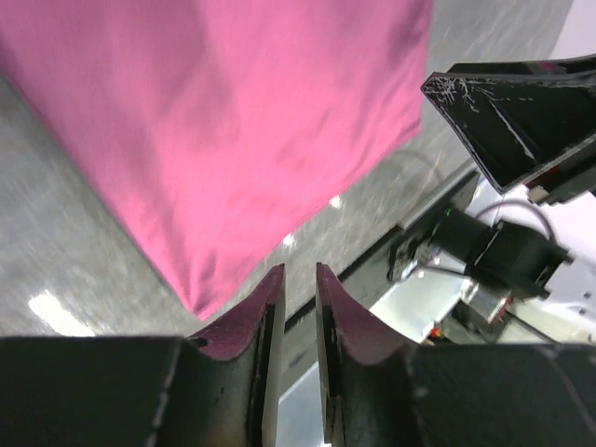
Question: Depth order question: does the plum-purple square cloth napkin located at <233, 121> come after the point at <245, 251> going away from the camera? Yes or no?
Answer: No.

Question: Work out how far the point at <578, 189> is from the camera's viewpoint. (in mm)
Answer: 189 mm.

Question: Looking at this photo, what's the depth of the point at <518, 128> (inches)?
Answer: 7.7 in.

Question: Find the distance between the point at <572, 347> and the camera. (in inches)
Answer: 1.4 in.

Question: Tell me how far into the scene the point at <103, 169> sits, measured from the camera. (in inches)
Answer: 6.1 in.

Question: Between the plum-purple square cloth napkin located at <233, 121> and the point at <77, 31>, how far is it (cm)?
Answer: 7.8 cm.

